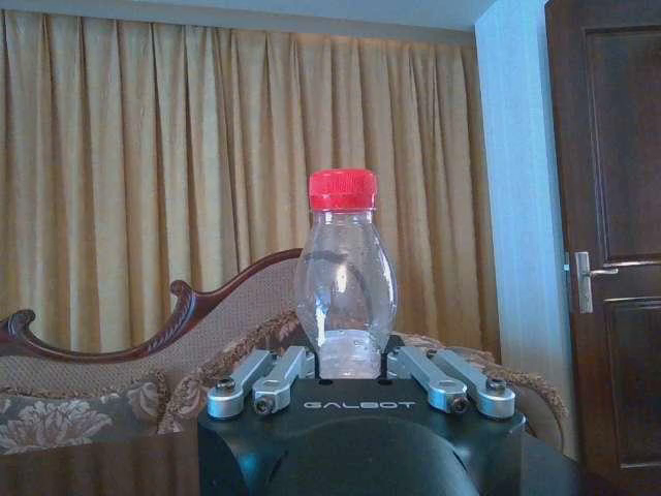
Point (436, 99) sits 2525 millimeters from the camera.
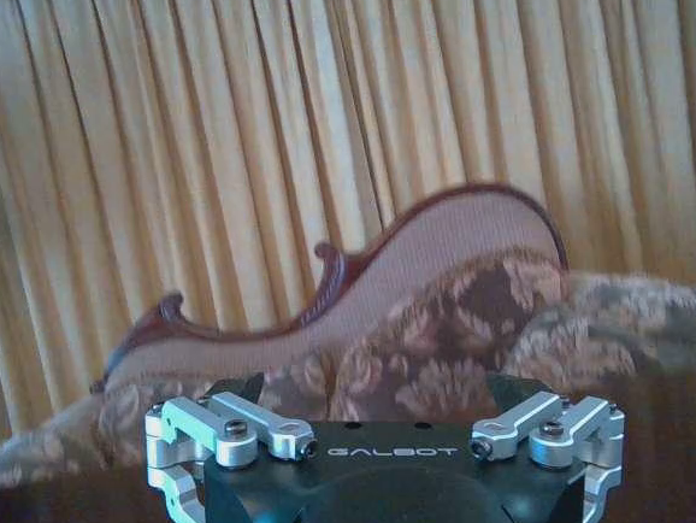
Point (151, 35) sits 2099 millimeters from the camera.
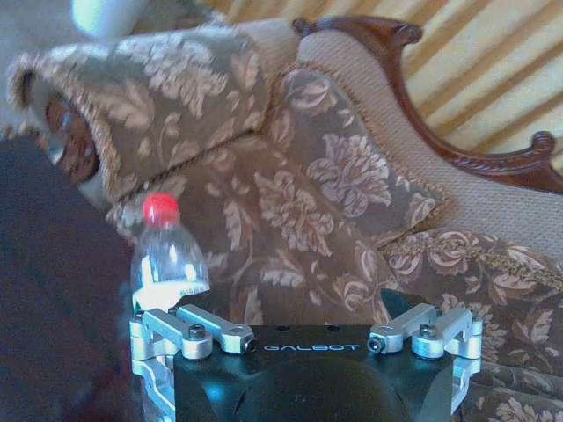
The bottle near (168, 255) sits 287 millimeters from the camera.
